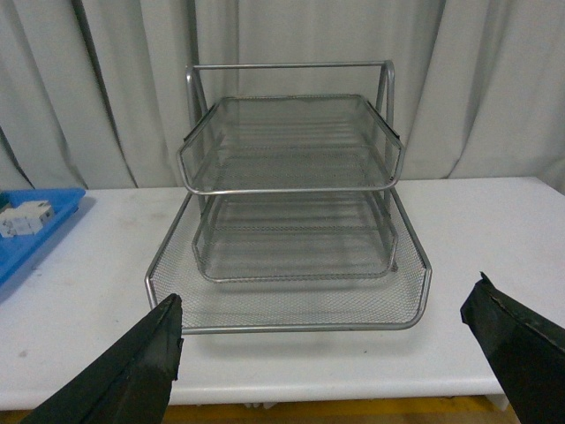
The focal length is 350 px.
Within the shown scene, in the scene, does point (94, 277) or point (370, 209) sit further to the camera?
point (370, 209)

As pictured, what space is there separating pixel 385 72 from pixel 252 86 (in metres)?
0.233

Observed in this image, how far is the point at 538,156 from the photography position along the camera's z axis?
71.3 cm

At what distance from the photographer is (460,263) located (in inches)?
20.50

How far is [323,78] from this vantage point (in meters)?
0.625

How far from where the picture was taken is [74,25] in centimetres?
57.2

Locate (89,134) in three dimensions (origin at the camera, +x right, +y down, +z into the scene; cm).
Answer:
(-37.3, -15.7, 67.3)

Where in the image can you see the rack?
(291,189)

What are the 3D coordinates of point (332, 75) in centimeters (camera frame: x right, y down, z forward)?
(8.8, -25.0, 62.2)

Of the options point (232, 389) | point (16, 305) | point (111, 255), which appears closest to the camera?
point (232, 389)

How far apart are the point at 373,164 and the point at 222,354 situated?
32.5 cm

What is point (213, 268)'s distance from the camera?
0.518 m

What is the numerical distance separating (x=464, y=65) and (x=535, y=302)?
0.408 metres

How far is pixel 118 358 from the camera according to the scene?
0.073 meters

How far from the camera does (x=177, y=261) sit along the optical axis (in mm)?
385

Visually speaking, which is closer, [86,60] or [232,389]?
[232,389]

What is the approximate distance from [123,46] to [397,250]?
1.802ft

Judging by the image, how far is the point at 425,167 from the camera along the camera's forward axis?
28.69 inches
